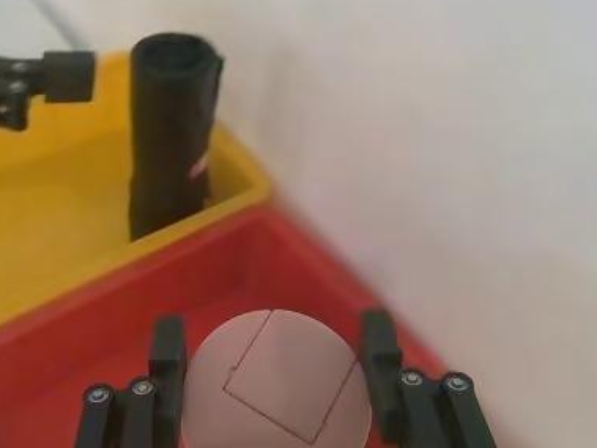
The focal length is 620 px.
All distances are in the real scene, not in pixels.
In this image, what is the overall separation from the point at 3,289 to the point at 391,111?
0.26 meters

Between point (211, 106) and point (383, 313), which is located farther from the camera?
point (211, 106)

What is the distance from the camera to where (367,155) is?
0.33 metres

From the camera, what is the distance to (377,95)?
309 millimetres

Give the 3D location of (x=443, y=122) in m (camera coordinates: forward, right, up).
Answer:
(0.285, 0.065, 0.046)

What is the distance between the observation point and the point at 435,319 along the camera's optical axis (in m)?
0.34

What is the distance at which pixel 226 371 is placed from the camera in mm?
164

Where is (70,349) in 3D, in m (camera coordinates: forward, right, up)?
(0.327, -0.124, -0.068)

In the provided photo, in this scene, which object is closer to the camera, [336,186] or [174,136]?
[174,136]

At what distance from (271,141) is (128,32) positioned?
0.596ft

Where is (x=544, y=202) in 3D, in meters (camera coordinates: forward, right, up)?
(0.262, 0.100, 0.009)

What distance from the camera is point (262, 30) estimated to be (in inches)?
14.04

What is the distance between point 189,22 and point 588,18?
0.868ft

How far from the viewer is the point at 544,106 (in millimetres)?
246

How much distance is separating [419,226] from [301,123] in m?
0.09

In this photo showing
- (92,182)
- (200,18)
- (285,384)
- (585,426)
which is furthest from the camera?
(92,182)

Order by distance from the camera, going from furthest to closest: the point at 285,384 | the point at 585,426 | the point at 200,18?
the point at 200,18
the point at 585,426
the point at 285,384

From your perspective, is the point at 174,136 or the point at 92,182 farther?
the point at 92,182

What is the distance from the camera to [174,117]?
0.32m

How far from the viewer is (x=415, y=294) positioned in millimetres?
342

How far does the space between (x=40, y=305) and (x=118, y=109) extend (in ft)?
0.71

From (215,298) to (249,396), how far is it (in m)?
0.24

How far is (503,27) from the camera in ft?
0.81
